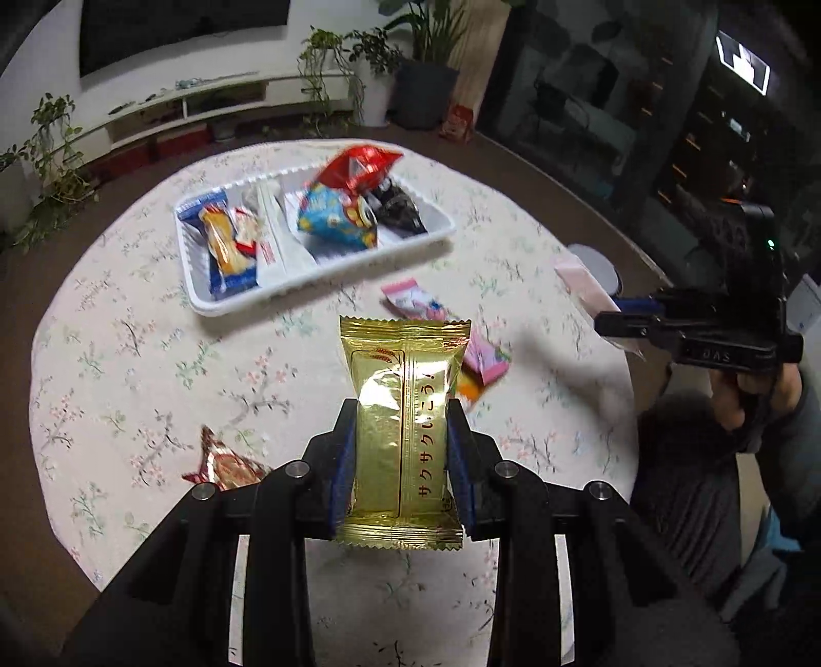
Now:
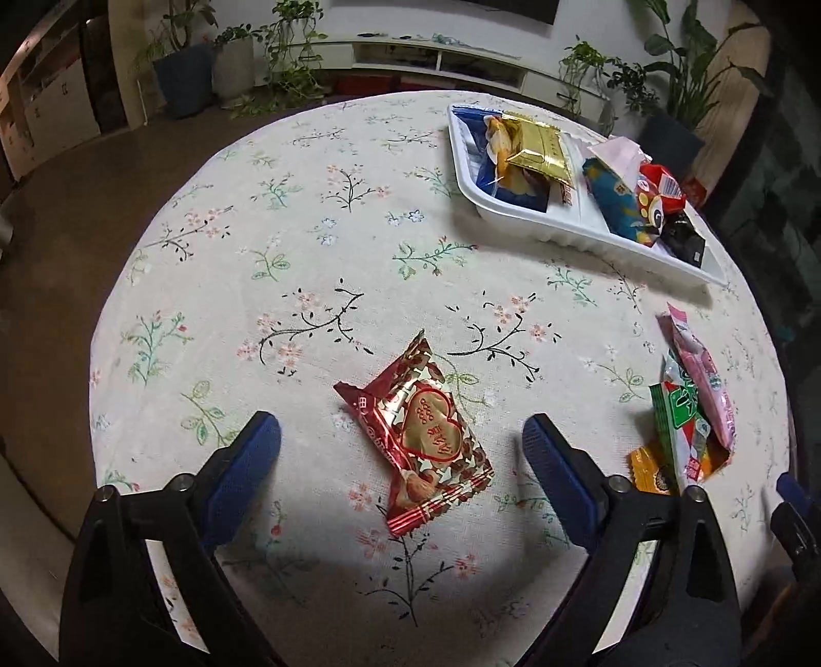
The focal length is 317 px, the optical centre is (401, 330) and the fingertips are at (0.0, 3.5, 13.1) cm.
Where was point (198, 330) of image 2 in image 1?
[106, 486]
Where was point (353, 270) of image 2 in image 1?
[159, 399]
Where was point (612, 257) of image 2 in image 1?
[328, 278]
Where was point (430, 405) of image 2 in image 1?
[227, 463]
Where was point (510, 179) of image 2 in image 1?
[230, 265]
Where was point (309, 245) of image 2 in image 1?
[128, 395]
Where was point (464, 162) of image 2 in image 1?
[187, 276]
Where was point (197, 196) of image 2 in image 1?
[47, 390]
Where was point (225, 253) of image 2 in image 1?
[89, 427]
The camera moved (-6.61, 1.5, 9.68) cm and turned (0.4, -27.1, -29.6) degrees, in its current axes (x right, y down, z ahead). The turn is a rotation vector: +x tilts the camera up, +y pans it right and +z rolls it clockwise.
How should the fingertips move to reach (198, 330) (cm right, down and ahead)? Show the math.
Match in image 1: (106, 486)
Lens distortion: too large to triangulate
Depth by eye ≈ 14.5 cm
Right of the camera ≈ -10.9 cm
Down from the camera ≈ 0.0 cm
From the fingertips = (right, down, depth) - fingertips = (-10.9, 0.0, 14.5) - (0.0, 3.5, 13.1) = (-10.9, -3.5, 1.4) cm
Is that point where the fingertips would close? no
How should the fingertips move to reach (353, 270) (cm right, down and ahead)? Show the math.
Match in image 1: (159, 399)
Lens distortion: too large to triangulate
Depth by eye ≈ 17.9 cm
Right of the camera = (x - centre x) * depth / focal length = (353 - 401) * 17.9 / 317 = -2.7 cm
Down from the camera = (y - centre y) * depth / focal length = (270 - 330) * 17.9 / 317 = -3.4 cm
From the fingertips = (right, down, depth) - fingertips = (-2.7, -3.4, 17.9) - (0.0, 3.5, 13.1) = (-2.7, -6.9, 4.8) cm
Is that point where the fingertips would close? no
